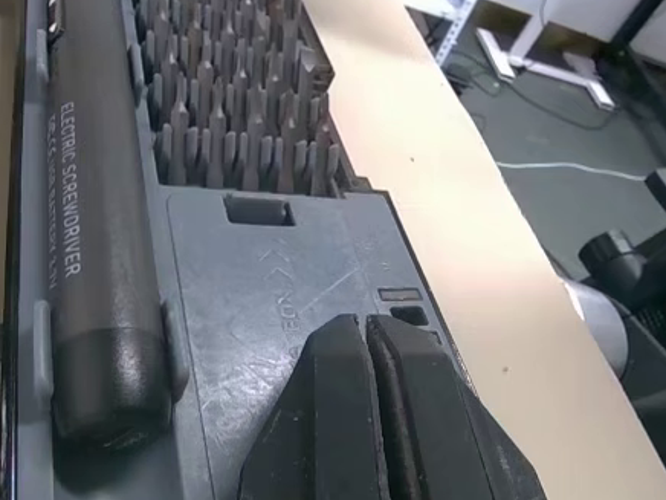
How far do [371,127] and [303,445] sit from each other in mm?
142

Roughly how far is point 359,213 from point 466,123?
0.325 feet

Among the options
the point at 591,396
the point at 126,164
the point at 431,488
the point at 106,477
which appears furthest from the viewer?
the point at 591,396

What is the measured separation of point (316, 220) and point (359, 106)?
0.257 ft

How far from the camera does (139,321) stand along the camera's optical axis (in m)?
0.090

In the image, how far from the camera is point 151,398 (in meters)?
0.083

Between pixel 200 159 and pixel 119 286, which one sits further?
pixel 200 159

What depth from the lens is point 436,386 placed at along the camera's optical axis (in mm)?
72

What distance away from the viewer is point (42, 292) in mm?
96

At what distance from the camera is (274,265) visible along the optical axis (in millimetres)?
119

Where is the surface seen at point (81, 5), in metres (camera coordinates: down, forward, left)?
(-0.056, 0.139, 0.058)

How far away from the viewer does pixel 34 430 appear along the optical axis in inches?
3.25

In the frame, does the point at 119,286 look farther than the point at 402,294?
No

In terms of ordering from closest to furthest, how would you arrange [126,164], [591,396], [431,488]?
[431,488] < [126,164] < [591,396]

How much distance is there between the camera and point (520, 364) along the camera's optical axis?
0.148 metres

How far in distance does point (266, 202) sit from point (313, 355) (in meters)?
0.056

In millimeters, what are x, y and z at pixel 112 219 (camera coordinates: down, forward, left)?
(-5, 101, 37)

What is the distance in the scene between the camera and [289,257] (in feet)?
0.403

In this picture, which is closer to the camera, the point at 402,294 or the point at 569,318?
the point at 402,294

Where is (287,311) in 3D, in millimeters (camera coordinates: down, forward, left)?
(12, 113, 9)

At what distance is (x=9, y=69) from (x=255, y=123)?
5.9 cm

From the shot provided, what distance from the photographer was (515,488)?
0.204ft

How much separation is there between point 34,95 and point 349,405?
0.324 feet
